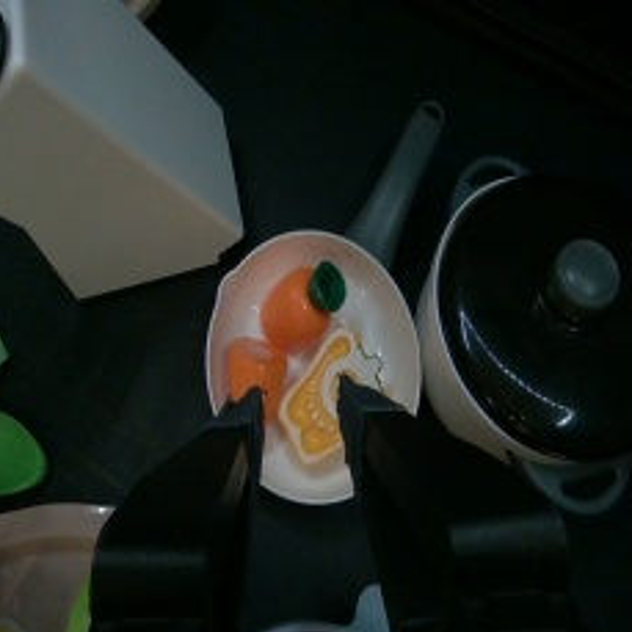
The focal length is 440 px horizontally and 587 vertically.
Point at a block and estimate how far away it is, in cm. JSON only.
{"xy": [89, 139], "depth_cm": 18.2}
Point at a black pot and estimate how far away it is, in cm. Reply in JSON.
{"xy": [547, 304], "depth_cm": 20.2}
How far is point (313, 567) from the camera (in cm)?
24.8
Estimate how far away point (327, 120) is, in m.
0.316
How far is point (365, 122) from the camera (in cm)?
31.6
